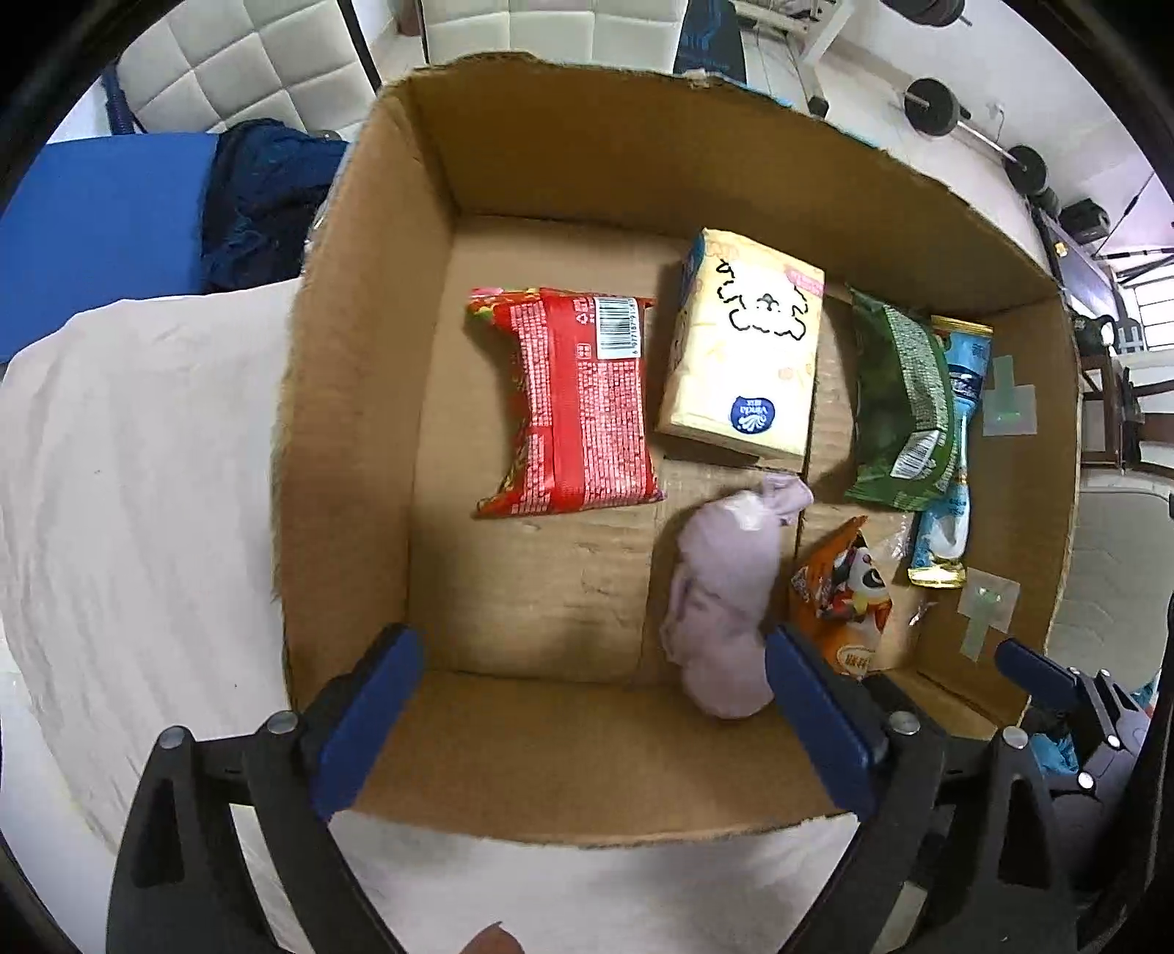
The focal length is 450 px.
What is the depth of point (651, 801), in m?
0.131
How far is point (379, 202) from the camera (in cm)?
11.6
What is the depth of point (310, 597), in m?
0.113
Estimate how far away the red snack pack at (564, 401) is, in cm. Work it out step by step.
True size ≈ 9.2 cm
Opposite edges: (560, 291), (569, 512)
Size in the image = √((569 − 560)² + (512 − 291)²) = 221 px
Depth = focal length × true size ÷ size in the image = 450 × 9.2 ÷ 221 = 18.7 cm
